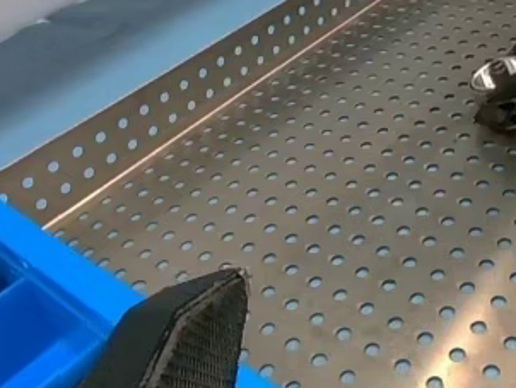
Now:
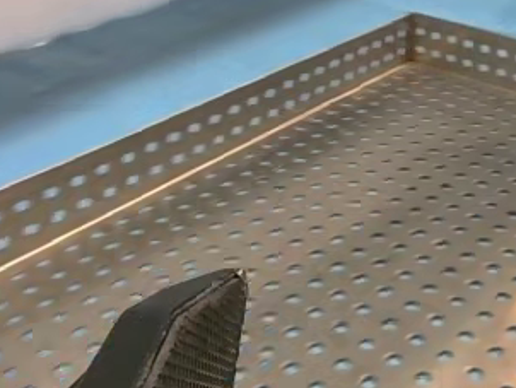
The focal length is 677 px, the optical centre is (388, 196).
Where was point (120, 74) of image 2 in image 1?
[171, 12]
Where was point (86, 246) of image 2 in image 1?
[179, 155]
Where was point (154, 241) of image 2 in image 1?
[237, 143]
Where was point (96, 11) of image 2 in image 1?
out of view
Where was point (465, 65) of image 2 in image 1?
out of view
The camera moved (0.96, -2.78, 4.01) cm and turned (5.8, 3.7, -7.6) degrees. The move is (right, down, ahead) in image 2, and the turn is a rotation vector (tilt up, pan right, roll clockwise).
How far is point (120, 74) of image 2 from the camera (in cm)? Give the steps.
Same point in image 1: (171, 12)
Lens distortion: small
With the camera's turn undone = (171, 12) rotated by (-5.8, -3.7, 7.6) degrees = (150, 51)
Parallax in x = 150 - 120 = 30 px
Pixels from centre = 150 - 388 = -238 px
Depth = (focal length * move right - pixels from centre * move ahead) / parallax = (677 * 0.96 - (-238) * 4.01) / 30 = (649.92 - (-954.38)) / 30 = 1604.3 / 30 = 53.5 cm
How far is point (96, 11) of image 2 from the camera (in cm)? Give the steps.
Same point in image 1: out of view, so can't triangulate
Estimated depth ≈ 65.0 cm
